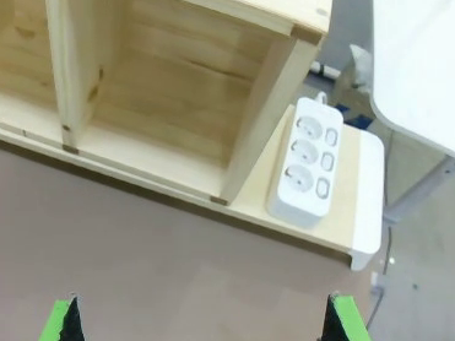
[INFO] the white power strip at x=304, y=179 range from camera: 530 mm
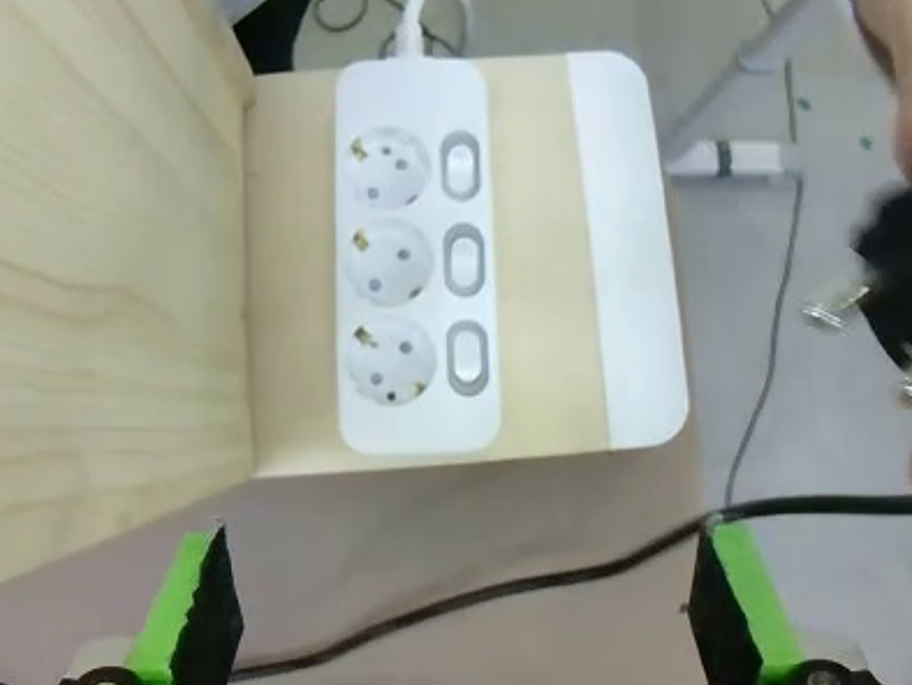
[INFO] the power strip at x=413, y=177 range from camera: 365 mm
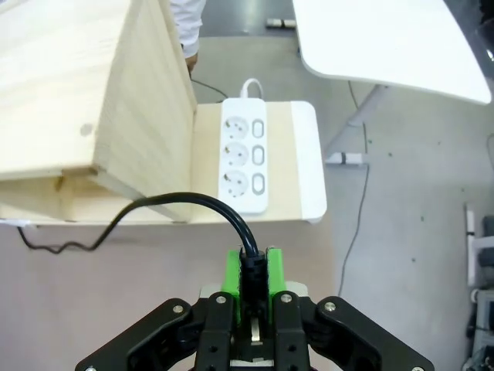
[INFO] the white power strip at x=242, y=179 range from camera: 388 mm
